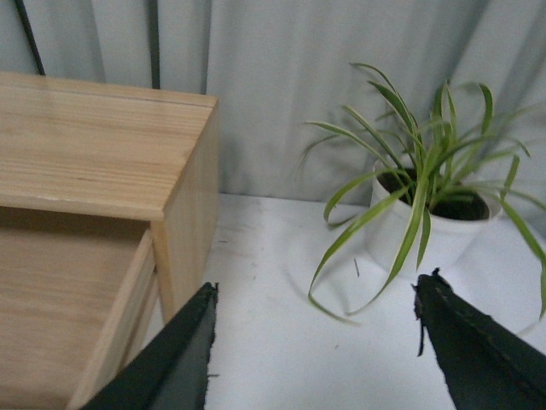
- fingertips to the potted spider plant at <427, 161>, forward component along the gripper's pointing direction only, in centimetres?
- 32.4 centimetres.
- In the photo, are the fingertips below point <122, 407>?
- No.
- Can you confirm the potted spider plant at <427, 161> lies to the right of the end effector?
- Yes.
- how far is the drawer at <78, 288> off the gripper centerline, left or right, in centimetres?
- 17.0 centimetres to the left.
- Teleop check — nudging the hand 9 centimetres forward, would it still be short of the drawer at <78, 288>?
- Yes.
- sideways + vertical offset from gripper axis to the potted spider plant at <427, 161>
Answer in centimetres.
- 18.5 centimetres to the right / 9.2 centimetres down.
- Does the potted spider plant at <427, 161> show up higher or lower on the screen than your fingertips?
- Higher.
